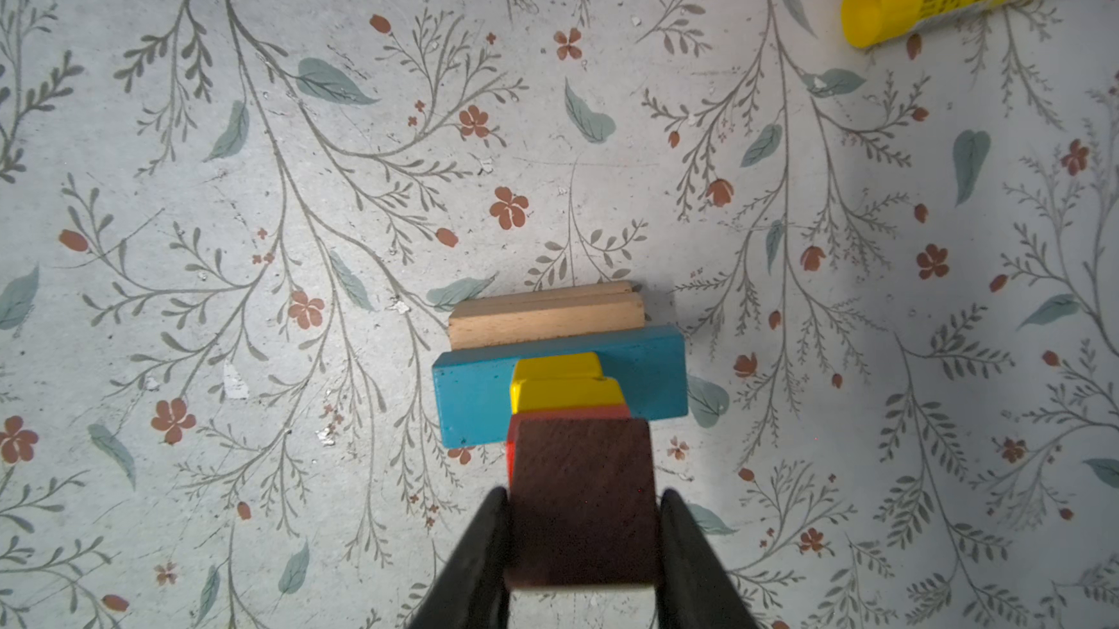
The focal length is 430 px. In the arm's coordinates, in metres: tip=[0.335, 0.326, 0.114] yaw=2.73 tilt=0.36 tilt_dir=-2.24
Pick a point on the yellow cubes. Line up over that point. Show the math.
Yellow cubes: pixel (558, 380)
Where the gripper would land: (581, 513)
Offset right in the picture ≈ -0.003 m
Offset up in the picture ≈ 0.014 m
Picture right, in the arm's axes = (cos(yaw), sin(yaw)) = (cos(2.73), sin(2.73)) = (-0.916, 0.400)
Picture up, in the arm's axes = (-sin(yaw), cos(yaw)) = (-0.400, -0.916)
Move = offset right × picture right + offset up × picture up = -0.003 × (-0.916, 0.400) + 0.014 × (-0.400, -0.916) = (-0.003, -0.014) m
Goal = tip + move = (0.335, 0.326) + (-0.003, -0.014) = (0.332, 0.312) m
Distance to move = √((-0.003)² + (-0.014)²) = 0.014 m
Lined up already (within 0.02 m)? 0.014 < 0.02, so yes
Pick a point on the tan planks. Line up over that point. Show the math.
Tan planks: pixel (546, 315)
Where the gripper would land: (581, 513)
Offset right in the picture ≈ -0.005 m
Offset up in the picture ≈ 0.025 m
Picture right, in the arm's axes = (cos(yaw), sin(yaw)) = (cos(2.73), sin(2.73)) = (-0.916, 0.400)
Picture up, in the arm's axes = (-sin(yaw), cos(yaw)) = (-0.400, -0.916)
Move = offset right × picture right + offset up × picture up = -0.005 × (-0.916, 0.400) + 0.025 × (-0.400, -0.916) = (-0.005, -0.025) m
Goal = tip + move = (0.335, 0.326) + (-0.005, -0.025) = (0.330, 0.301) m
Distance to move = √((-0.005)² + (-0.025)²) = 0.025 m
Lined up already (within 0.02 m)? 0.025 ≥ 0.02, so no
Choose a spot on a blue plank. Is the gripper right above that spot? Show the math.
Blue plank: pixel (472, 390)
Where the gripper would land: (581, 513)
Offset right in the picture ≈ -0.032 m
Offset up in the picture ≈ 0.003 m
Picture right, in the arm's axes = (cos(yaw), sin(yaw)) = (cos(2.73), sin(2.73)) = (-0.916, 0.400)
Picture up, in the arm's axes = (-sin(yaw), cos(yaw)) = (-0.400, -0.916)
Move = offset right × picture right + offset up × picture up = -0.032 × (-0.916, 0.400) + 0.003 × (-0.400, -0.916) = (0.028, -0.016) m
Goal = tip + move = (0.335, 0.326) + (0.028, -0.016) = (0.363, 0.310) m
Distance to move = √(0.028² + (-0.016)²) = 0.032 m
Lined up (within 0.02 m)? 0.032 ≥ 0.02, so no
